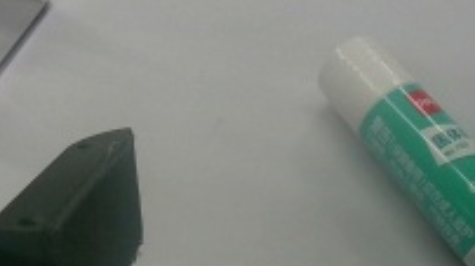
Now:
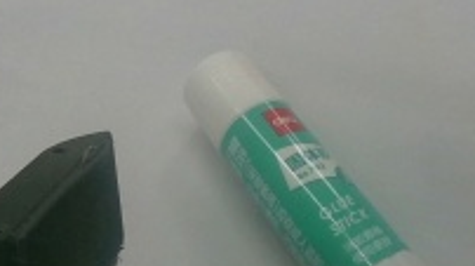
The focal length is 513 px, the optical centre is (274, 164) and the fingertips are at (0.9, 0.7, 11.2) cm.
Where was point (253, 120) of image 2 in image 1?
[396, 102]
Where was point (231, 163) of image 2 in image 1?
[372, 141]
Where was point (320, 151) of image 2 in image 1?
[461, 131]
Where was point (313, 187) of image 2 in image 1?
[460, 163]
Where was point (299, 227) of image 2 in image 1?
[448, 199]
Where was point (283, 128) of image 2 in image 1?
[423, 109]
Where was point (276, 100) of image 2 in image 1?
[412, 83]
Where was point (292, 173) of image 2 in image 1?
[438, 150]
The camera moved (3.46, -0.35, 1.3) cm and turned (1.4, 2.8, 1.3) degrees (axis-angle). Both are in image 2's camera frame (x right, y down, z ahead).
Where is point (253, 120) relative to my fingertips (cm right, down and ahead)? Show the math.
Match in image 1: (396, 102)
Lens distortion: small
With the camera's turn undone = (396, 102) rotated by (-1.4, -2.8, -1.3) degrees = (368, 113)
Disparity in x = 368 − 253 = 115 px
Pixels from centre = 368 − 274 = 94 px
Depth = (focal length × move right − pixels from centre × move ahead) ÷ disparity = (513 × 3.46 − 94 × 1.3) ÷ 115 = (1774.98 − 122.2) ÷ 115 = 1652.78 ÷ 115 = 14.4 cm
Right of the camera = (x − centre x) × depth ÷ focal length = (253 − 274) × 14.4 ÷ 513 = -0.6 cm
Down from the camera = (y − centre y) × depth ÷ focal length = (120 − 164) × 14.4 ÷ 513 = -1.2 cm
From the fingertips = (right, down, depth) − fingertips = (-0.6, -1.2, 14.4) − (0.9, 0.7, 11.2) = (-1.5, -1.9, 3.2) cm
Between the fingers? no
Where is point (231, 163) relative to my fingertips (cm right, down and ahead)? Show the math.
Match in image 1: (372, 141)
Lens distortion: small
With the camera's turn undone = (372, 141) rotated by (-1.4, -2.8, -1.3) degrees = (346, 152)
Disparity in x = 346 − 231 = 115 px
Pixels from centre = 346 − 274 = 72 px
Depth = (focal length × move right − pixels from centre × move ahead) ÷ disparity = (513 × 3.46 − 72 × 1.3) ÷ 115 = (1774.98 − 93.6) ÷ 115 = 1681.38 ÷ 115 = 14.6 cm
Right of the camera = (x − centre x) × depth ÷ focal length = (231 − 274) × 14.6 ÷ 513 = -1.2 cm
Down from the camera = (y − centre y) × depth ÷ focal length = (163 − 164) × 14.6 ÷ 513 = 0.0 cm
From the fingertips = (right, down, depth) − fingertips = (-1.2, 0.0, 14.6) − (0.9, 0.7, 11.2) = (-2.1, -0.7, 3.4) cm
Between the fingers? no
